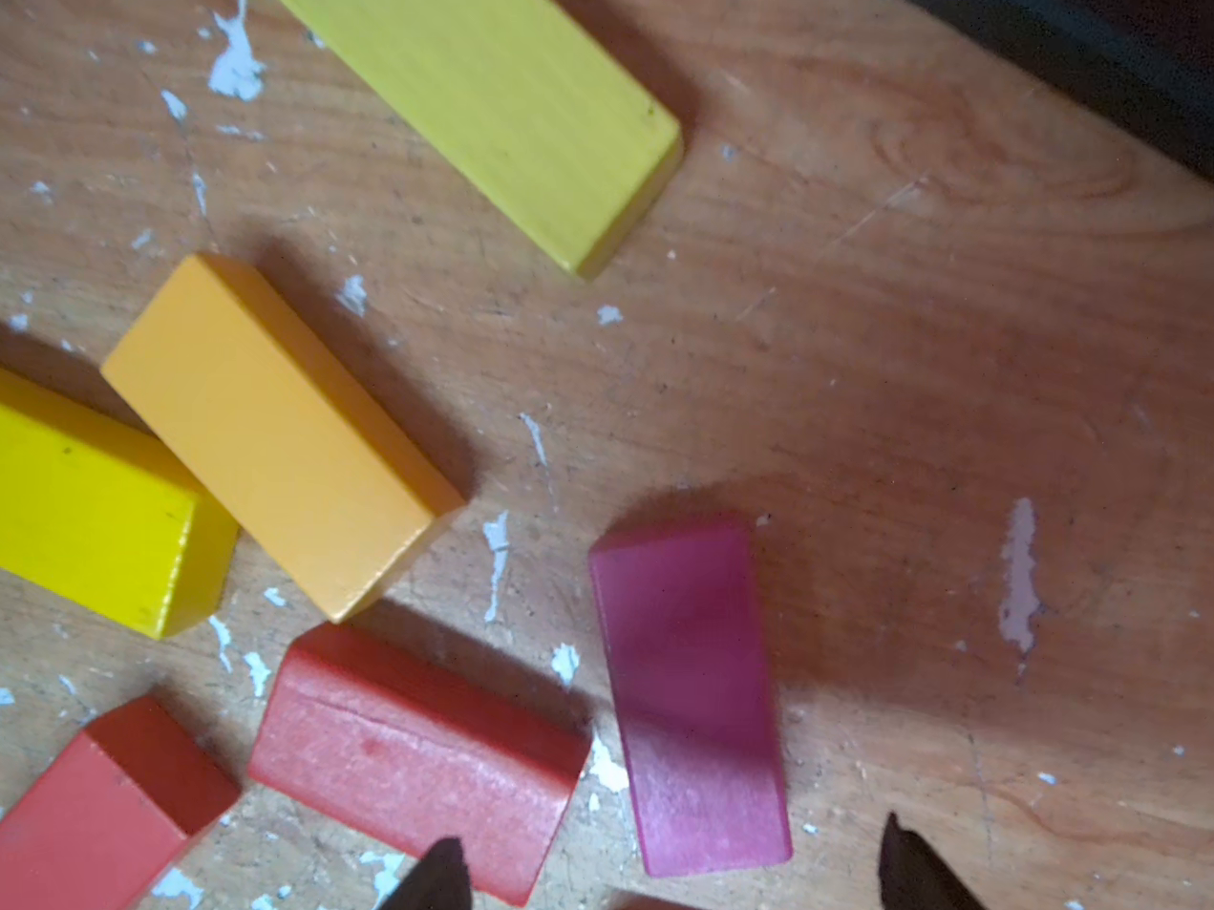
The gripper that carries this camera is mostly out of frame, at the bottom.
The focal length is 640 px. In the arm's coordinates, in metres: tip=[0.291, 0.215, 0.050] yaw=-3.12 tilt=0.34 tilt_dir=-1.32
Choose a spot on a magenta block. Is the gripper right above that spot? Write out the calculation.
Magenta block: pixel (687, 688)
Spot straight below the gripper: (691, 784)
Gap right in the image ≈ -0.001 m
Gap up in the image ≈ 0.017 m
Image right, in the arm's axes = (cos(yaw), sin(yaw)) = (cos(-3.12), sin(-3.12)) = (-1.000, -0.022)
Image up, in the arm's axes = (-sin(yaw), cos(yaw)) = (0.022, -1.000)
Move = gap right · image right + gap up · image up = -0.001 · (-1.000, -0.022) + 0.017 · (0.022, -1.000) = (0.001, -0.017) m
Goal = tip + move = (0.291, 0.215) + (0.001, -0.017) = (0.292, 0.198) m
Length of the move = √(0.001² + (-0.017)²) = 0.017 m
Lined up (within 0.02 m)? 0.017 < 0.02, so yes
